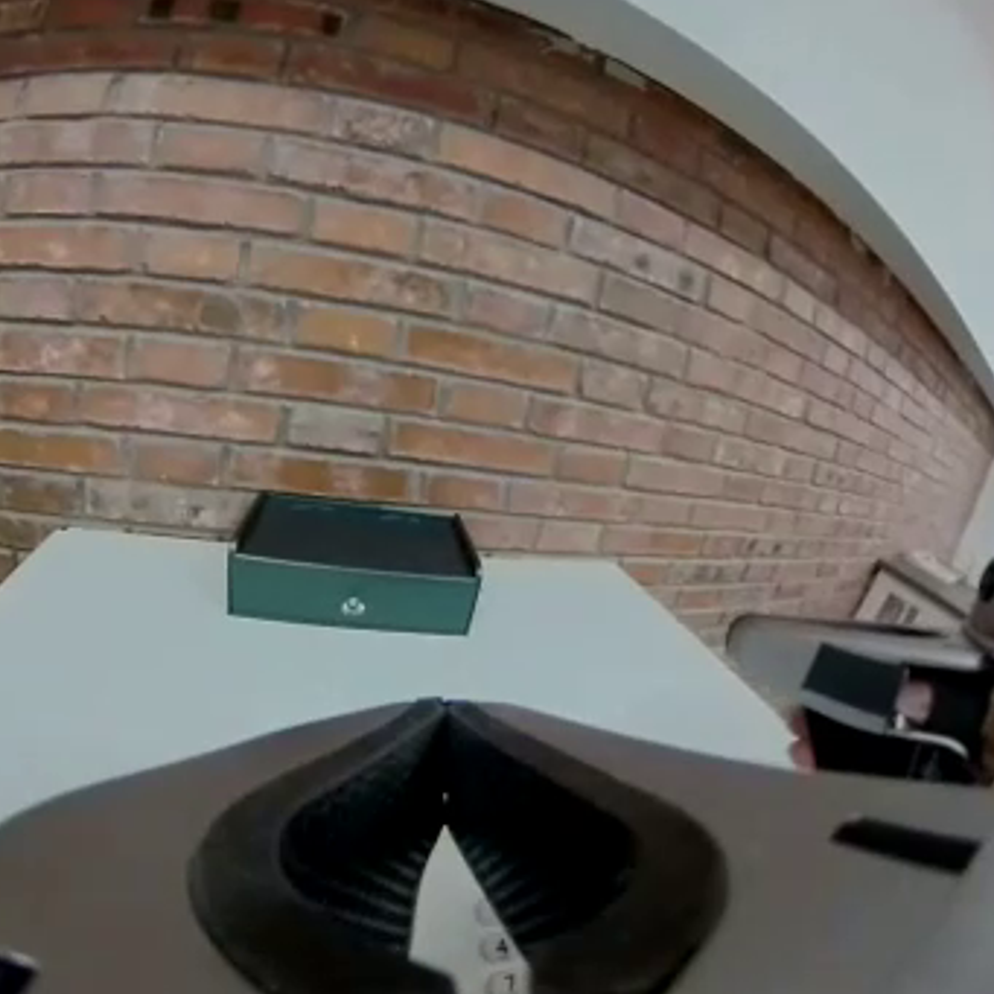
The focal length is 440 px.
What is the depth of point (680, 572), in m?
0.77
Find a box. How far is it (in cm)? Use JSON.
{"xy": [342, 564], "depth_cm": 40.4}
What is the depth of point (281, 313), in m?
0.45
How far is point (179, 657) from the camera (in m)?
0.34
